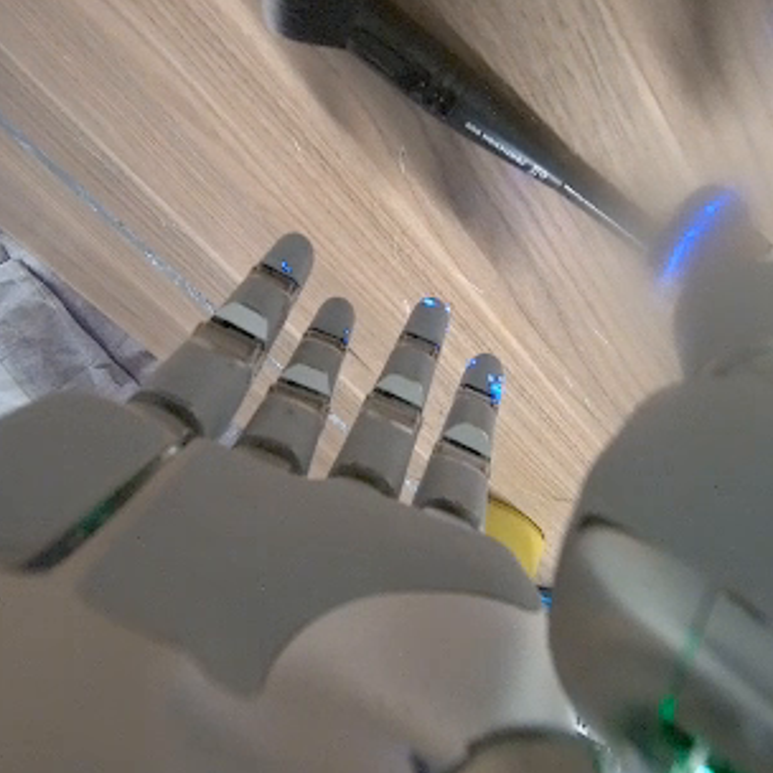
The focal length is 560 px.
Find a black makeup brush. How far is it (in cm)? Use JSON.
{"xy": [324, 6], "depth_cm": 16.0}
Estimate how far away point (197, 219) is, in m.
0.338
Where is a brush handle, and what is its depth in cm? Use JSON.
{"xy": [392, 44], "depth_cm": 16.4}
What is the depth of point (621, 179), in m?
0.173
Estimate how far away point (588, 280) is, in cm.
21.4
